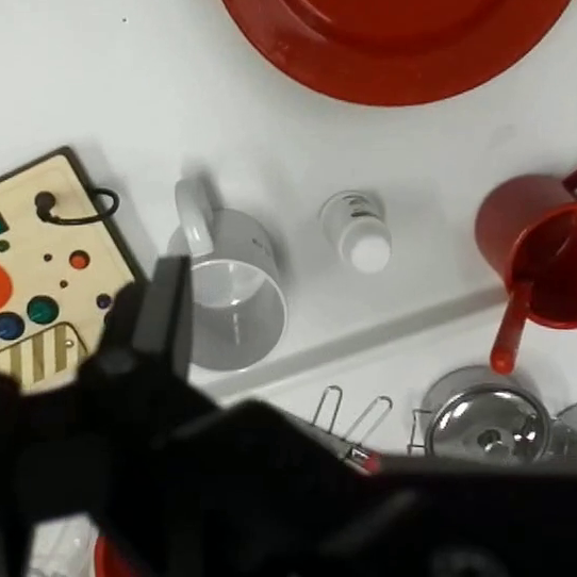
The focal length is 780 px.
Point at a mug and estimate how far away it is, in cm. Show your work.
Pixel: (557, 240)
Endpoints: (541, 174), (571, 328)
Span in the image = √((571 - 541)² + (328 - 174)²) = 157 px
True span ≈ 10.8 cm
Depth = focal length × true span / span in the image = 780 × 10.8 / 157 = 53.7 cm
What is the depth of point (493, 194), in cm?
57.4
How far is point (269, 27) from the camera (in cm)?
52.0
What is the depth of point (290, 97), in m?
0.550
